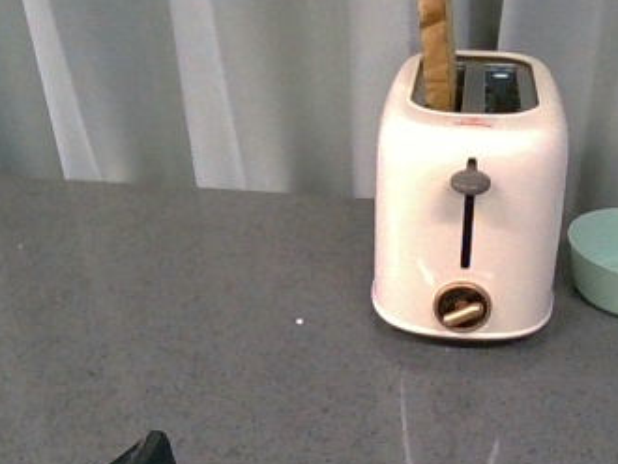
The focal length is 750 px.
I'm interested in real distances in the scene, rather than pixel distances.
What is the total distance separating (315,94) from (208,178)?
0.487ft

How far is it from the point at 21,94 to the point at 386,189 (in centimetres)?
49.5

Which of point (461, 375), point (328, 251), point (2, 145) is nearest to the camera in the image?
point (461, 375)

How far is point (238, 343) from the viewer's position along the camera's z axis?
0.56 m

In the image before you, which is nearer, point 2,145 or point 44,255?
point 44,255

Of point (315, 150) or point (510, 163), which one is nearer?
point (510, 163)

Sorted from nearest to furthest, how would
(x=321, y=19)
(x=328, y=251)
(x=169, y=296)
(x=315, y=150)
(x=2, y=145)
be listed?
(x=169, y=296) < (x=328, y=251) < (x=321, y=19) < (x=315, y=150) < (x=2, y=145)

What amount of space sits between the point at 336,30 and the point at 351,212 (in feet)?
0.57

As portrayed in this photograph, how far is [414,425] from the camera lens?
46.0cm

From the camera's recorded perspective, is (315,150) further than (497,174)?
Yes

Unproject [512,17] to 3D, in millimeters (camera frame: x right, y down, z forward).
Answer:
(174, -183, 642)

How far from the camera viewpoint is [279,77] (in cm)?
75.5

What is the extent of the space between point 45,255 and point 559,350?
0.46 metres

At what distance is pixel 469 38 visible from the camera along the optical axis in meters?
0.68

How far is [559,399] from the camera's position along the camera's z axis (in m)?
0.47

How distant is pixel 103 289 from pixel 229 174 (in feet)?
0.71

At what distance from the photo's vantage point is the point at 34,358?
55.4cm

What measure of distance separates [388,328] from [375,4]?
0.30 metres

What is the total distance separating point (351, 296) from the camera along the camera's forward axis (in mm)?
607

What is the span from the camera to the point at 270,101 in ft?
2.50

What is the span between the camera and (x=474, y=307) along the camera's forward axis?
1.614 feet

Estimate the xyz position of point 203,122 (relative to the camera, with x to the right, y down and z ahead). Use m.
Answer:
(-0.104, -0.108, 0.785)

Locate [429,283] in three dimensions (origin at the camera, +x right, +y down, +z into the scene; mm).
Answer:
(82, 35, 503)
